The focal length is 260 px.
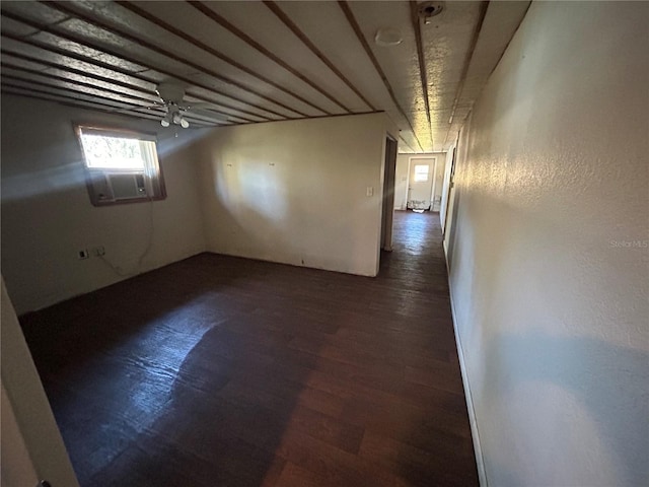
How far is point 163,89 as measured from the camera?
210 cm

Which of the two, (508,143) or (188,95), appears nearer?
(508,143)

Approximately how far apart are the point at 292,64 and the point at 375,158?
1739mm

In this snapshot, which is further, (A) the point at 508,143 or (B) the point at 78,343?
(B) the point at 78,343

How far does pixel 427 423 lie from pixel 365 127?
10.1ft

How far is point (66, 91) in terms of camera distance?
2.35m

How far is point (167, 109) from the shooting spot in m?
2.30

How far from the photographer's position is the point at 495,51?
5.24 feet

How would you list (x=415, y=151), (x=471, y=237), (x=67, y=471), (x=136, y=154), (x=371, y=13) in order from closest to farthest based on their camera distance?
(x=67, y=471), (x=371, y=13), (x=471, y=237), (x=136, y=154), (x=415, y=151)

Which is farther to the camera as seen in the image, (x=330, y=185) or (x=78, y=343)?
(x=330, y=185)

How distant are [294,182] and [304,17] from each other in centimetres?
259

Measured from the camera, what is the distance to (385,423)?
1476 mm

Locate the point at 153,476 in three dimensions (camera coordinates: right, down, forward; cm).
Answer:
(-83, 113, 123)

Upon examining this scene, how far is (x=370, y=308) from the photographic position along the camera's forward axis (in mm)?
2750

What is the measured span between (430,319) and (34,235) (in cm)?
418

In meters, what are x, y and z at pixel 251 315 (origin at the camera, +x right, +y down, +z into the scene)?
(-0.75, 0.74, 2.64)

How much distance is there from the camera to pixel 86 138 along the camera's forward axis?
2992 mm

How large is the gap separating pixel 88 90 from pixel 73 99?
1.83ft

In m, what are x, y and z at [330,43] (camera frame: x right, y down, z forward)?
(0.03, -1.17, 1.50)

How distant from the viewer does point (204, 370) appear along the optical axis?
1.88m

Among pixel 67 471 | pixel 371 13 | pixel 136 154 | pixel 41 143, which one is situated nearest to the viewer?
pixel 67 471

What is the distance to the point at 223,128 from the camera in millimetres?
4070

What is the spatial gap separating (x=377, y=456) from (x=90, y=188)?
3.95m
